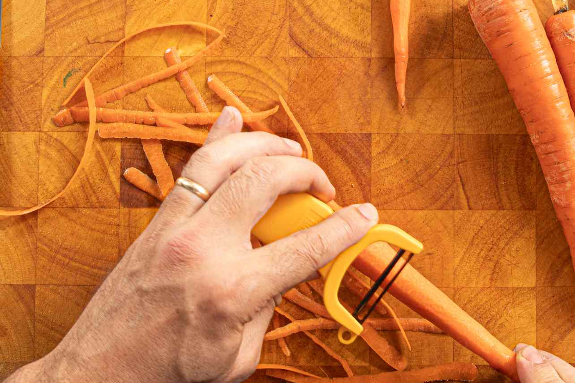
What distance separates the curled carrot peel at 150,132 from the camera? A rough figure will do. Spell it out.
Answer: Four hundred thirty-two millimetres
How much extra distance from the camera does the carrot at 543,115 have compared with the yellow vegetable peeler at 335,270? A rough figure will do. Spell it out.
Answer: Ninety-five millimetres
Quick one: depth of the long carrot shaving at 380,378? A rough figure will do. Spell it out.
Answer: Four hundred thirty-six millimetres
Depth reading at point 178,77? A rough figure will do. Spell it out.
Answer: Four hundred thirty-nine millimetres
